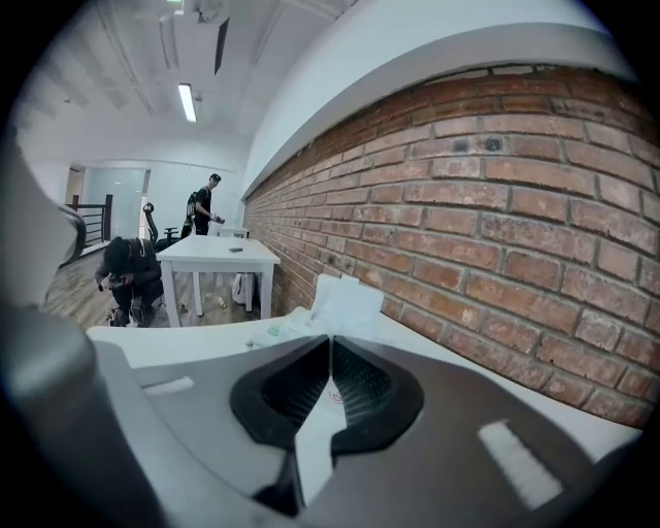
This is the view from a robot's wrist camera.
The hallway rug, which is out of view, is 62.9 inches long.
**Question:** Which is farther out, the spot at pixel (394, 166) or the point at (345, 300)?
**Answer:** spot at pixel (394, 166)

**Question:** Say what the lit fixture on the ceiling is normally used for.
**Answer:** Lighting the room.

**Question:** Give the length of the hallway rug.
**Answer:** The hallway rug is 62.9 inches long.

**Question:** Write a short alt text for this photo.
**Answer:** Gripper's view of a bright room with two people

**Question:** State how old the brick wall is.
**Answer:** Can't tell from the photo.

